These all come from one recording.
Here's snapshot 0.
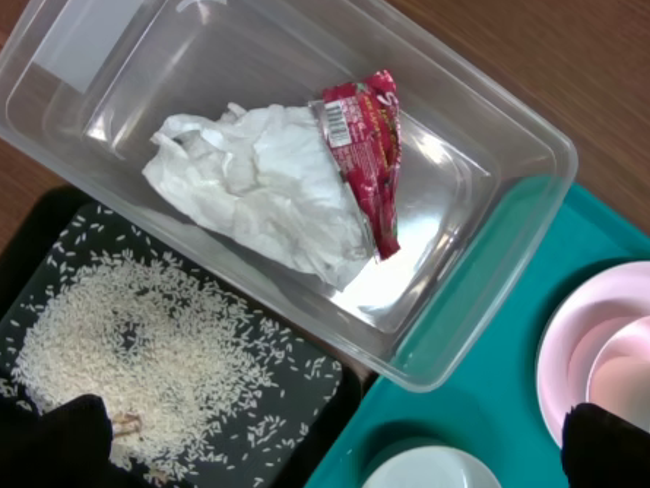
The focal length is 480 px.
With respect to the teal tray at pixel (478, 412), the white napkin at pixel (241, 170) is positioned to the left in the frame.
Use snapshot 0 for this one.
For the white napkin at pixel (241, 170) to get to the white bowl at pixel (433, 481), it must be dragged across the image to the right.
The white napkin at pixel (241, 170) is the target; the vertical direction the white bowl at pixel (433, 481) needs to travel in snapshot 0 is up.
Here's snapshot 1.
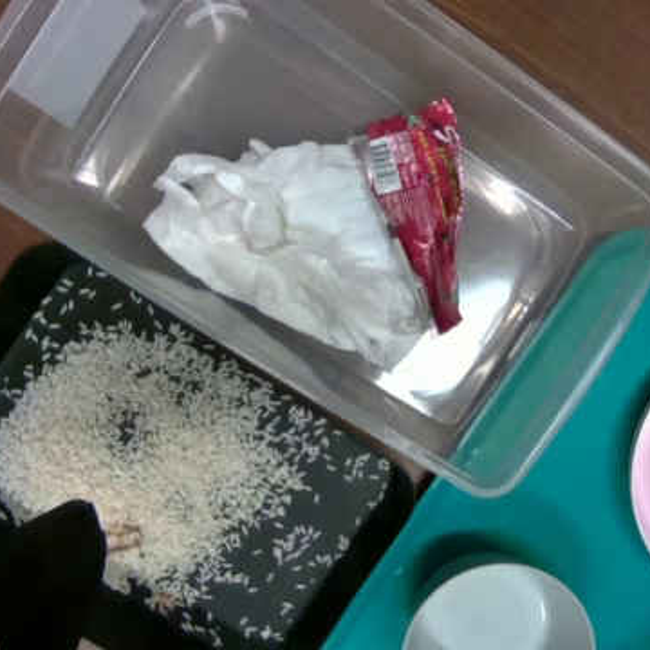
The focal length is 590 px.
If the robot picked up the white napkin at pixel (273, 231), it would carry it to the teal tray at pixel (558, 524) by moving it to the right in the frame.
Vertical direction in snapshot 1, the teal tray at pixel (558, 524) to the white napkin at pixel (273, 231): up.
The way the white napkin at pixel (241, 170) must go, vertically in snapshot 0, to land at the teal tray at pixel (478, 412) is down.
